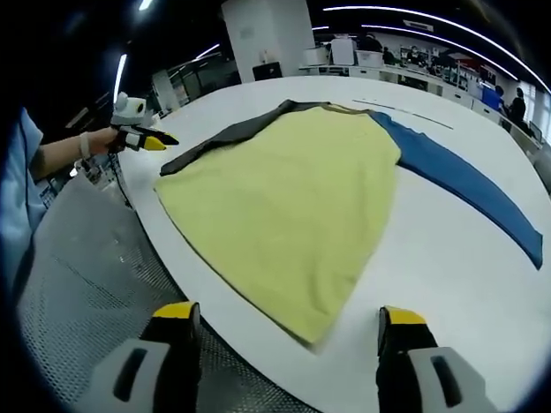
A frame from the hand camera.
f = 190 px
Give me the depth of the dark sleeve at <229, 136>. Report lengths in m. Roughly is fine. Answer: 0.35
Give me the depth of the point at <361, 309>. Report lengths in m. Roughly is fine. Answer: 0.11
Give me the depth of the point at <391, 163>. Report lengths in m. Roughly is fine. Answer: 0.21
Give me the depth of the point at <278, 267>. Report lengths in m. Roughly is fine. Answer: 0.14
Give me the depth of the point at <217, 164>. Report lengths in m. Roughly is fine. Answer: 0.29
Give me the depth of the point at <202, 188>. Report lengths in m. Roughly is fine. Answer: 0.26
